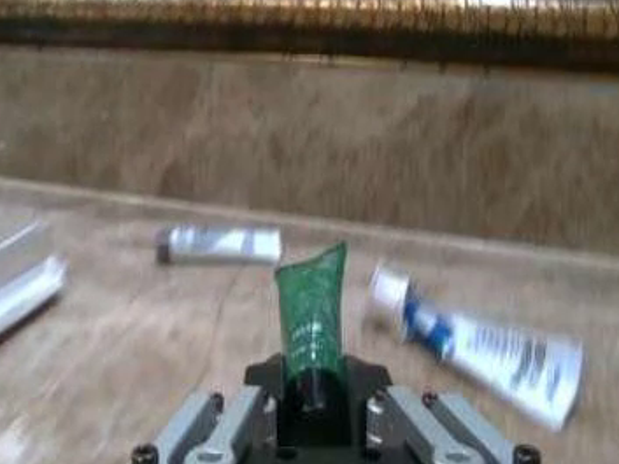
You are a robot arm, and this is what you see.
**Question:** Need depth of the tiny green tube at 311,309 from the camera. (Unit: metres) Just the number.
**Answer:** 0.209

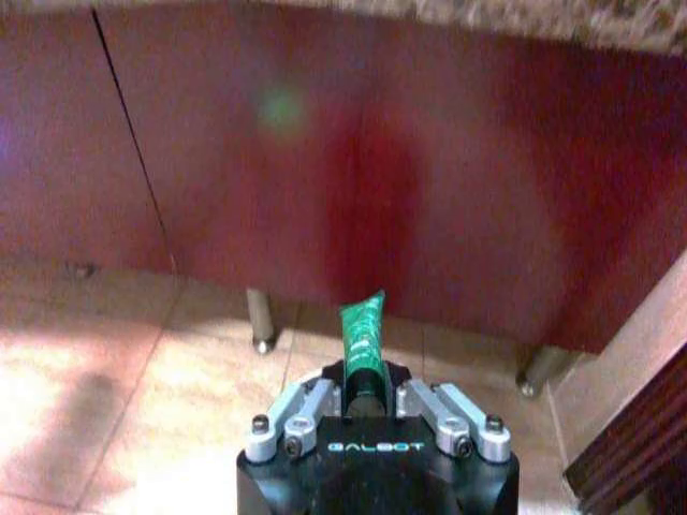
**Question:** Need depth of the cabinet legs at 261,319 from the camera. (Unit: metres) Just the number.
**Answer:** 0.750

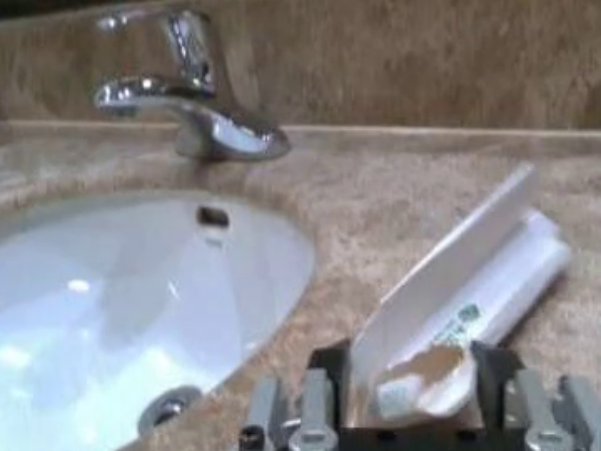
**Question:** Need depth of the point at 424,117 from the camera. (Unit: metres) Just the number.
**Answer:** 0.521

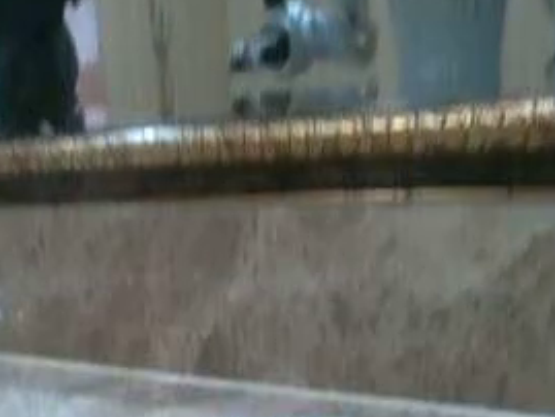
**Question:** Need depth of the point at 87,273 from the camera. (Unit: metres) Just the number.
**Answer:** 0.652

